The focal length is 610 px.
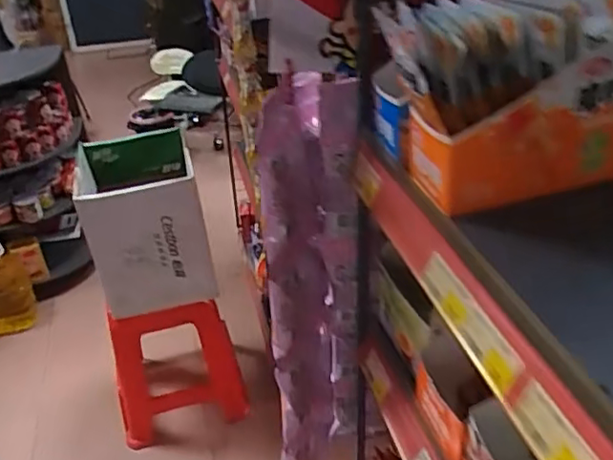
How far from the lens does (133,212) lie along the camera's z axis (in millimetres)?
1281

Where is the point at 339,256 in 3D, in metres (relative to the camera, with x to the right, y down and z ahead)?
(0.037, 0.030, 0.692)

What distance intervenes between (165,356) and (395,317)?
125.8 cm

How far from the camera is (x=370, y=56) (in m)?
0.55

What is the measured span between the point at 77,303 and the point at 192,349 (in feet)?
1.73

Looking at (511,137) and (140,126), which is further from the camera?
(140,126)

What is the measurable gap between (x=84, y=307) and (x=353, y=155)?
5.494 ft

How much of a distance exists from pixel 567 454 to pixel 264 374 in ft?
4.90

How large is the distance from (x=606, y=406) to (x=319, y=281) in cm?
43.6

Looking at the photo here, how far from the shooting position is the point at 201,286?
4.561ft

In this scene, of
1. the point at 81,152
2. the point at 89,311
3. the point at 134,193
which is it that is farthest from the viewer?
the point at 89,311

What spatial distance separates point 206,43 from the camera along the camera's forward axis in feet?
7.88

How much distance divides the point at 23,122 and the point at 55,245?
16.25 inches

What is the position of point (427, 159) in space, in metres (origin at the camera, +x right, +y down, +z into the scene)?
(0.091, -0.053, 0.459)

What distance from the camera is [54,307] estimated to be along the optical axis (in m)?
2.06

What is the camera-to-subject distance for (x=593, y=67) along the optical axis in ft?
1.37

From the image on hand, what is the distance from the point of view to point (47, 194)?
189.6 centimetres

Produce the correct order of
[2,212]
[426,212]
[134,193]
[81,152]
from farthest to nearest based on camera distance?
[2,212] > [81,152] > [134,193] > [426,212]

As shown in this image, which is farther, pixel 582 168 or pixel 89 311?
pixel 89 311

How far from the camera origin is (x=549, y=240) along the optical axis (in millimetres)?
442

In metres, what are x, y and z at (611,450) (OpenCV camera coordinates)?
(0.150, 0.109, 0.299)

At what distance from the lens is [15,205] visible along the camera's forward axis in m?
1.84

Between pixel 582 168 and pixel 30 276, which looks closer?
pixel 582 168
